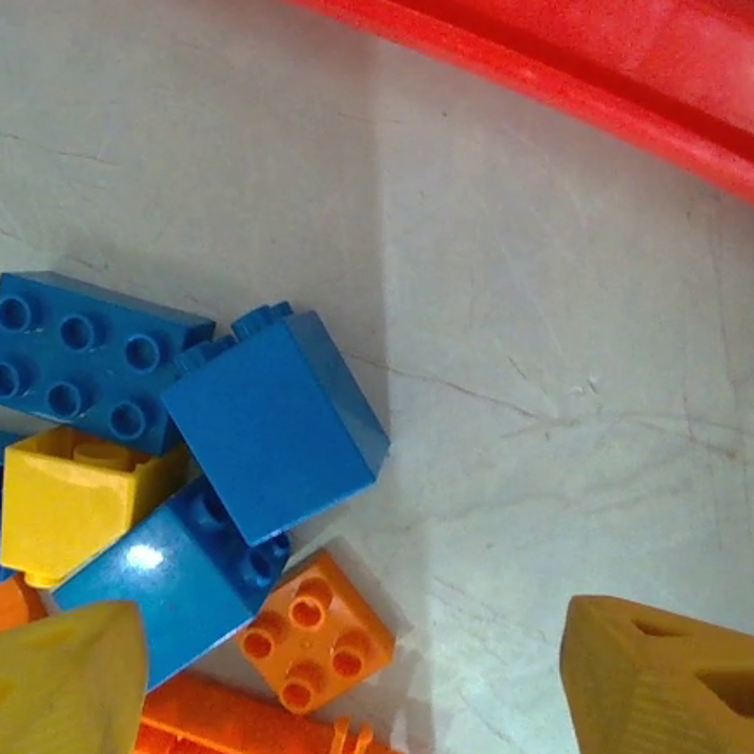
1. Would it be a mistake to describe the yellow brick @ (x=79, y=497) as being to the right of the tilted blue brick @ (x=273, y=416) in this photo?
Yes
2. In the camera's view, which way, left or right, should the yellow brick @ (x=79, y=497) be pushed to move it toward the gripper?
Right
